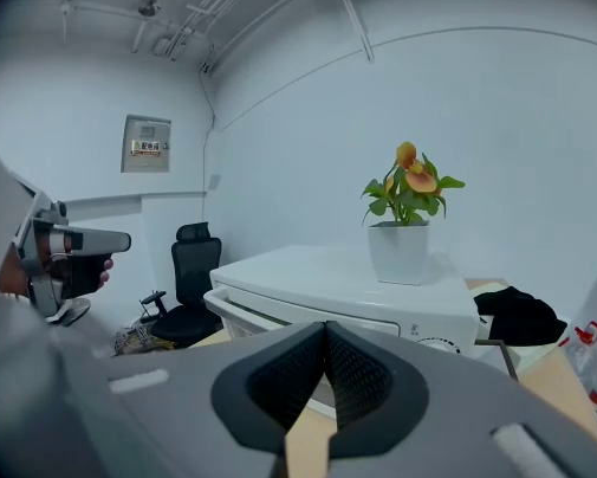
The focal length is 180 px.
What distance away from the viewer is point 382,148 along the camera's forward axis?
818 mm

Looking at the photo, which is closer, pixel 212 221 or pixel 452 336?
pixel 452 336

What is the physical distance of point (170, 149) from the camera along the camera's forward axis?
5.024ft

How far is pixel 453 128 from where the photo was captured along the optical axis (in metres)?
0.574

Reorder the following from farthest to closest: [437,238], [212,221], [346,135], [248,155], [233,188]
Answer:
1. [212,221]
2. [233,188]
3. [248,155]
4. [346,135]
5. [437,238]

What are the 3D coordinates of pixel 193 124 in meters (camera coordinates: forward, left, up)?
(1.649, 1.176, 1.211)

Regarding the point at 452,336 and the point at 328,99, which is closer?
the point at 452,336

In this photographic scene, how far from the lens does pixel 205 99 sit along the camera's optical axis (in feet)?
5.519

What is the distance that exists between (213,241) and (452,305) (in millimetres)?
1672

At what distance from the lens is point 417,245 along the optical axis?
6.09 inches

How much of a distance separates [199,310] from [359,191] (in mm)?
1535

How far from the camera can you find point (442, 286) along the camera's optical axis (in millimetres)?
149

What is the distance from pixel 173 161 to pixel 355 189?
176.3 cm

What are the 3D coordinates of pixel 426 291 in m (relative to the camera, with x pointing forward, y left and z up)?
(0.150, -0.128, -0.055)

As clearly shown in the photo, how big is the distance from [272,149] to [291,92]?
45.5 cm

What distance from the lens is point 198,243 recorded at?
5.061 ft

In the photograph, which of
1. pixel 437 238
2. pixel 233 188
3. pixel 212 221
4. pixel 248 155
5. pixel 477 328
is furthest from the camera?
pixel 212 221

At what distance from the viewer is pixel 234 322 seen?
0.231 metres

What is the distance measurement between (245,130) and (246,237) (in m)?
0.974

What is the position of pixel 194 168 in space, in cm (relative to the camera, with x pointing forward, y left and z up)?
(171.9, 110.4, 72.1)

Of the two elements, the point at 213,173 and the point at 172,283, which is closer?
the point at 172,283

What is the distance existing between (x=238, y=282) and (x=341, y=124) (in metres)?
1.052

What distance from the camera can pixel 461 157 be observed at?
0.582 metres
